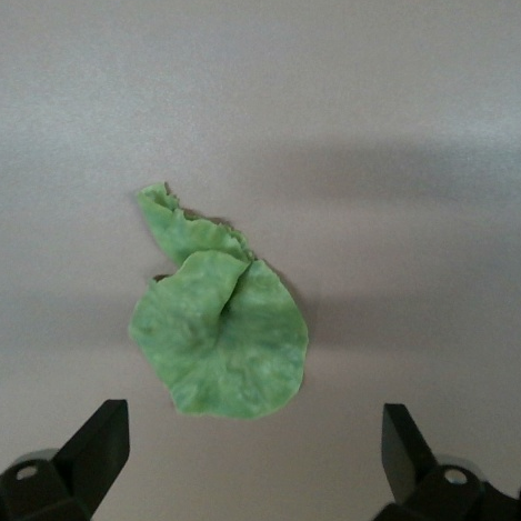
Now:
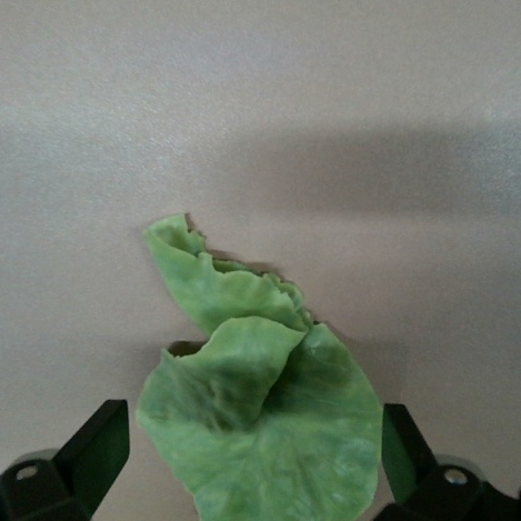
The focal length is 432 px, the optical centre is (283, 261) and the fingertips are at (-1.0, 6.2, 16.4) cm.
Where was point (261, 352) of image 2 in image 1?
[217, 275]
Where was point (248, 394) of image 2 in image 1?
[209, 307]
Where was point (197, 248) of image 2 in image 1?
[173, 206]
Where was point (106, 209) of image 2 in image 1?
[107, 179]
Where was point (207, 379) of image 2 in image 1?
[180, 296]
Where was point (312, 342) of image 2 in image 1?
[254, 272]
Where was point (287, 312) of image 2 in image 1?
[236, 251]
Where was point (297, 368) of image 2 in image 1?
[243, 290]
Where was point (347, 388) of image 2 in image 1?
[278, 304]
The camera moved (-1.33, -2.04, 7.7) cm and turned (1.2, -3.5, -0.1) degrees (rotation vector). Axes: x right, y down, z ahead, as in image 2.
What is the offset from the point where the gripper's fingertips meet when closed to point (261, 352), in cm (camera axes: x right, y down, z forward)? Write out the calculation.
Same point in image 1: (217, 275)
Lens distortion: small
Without the rotation = (217, 275) rotated by (-1.2, 3.5, 0.1) degrees = (244, 284)
Parallax in y = 284 - 352 = -68 px
Pixels from centre = 284 - 261 = 23 px
Depth = (focal length * move down - pixels from centre * move ahead) / parallax = (432 * (-2.04) - 23 * 7.7) / (-68) = (-881.28 - 177.1) / (-68) = -1058.38 / (-68) = 15.6 cm
Right of the camera = (x - centre x) * depth / focal length = (261 - 283) * 15.6 / 432 = -0.8 cm
Down from the camera = (y - centre y) * depth / focal length = (352 - 261) * 15.6 / 432 = 3.3 cm
From the fingertips = (right, down, depth) - fingertips = (-0.8, 3.3, 15.6) - (-1.0, 6.2, 16.4) = (0.2, -2.9, -0.8) cm
Is that point where the fingertips would close? no
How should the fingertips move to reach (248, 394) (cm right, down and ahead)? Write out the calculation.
Same point in image 1: (209, 307)
Lens distortion: small
Without the rotation = (209, 307) rotated by (-1.2, 3.5, 0.1) degrees = (236, 316)
Parallax in y = 316 - 394 = -78 px
Pixels from centre = 316 - 261 = 55 px
Depth = (focal length * move down - pixels from centre * move ahead) / parallax = (432 * (-2.04) - 55 * 7.7) / (-78) = (-881.28 - 423.5) / (-78) = -1304.78 / (-78) = 16.7 cm
Right of the camera = (x - centre x) * depth / focal length = (248 - 283) * 16.7 / 432 = -1.4 cm
Down from the camera = (y - centre y) * depth / focal length = (394 - 261) * 16.7 / 432 = 5.1 cm
From the fingertips = (right, down, depth) - fingertips = (-1.4, 5.1, 16.7) - (-1.0, 6.2, 16.4) = (-0.4, -1.1, 0.3) cm
Is that point where the fingertips would close? maybe
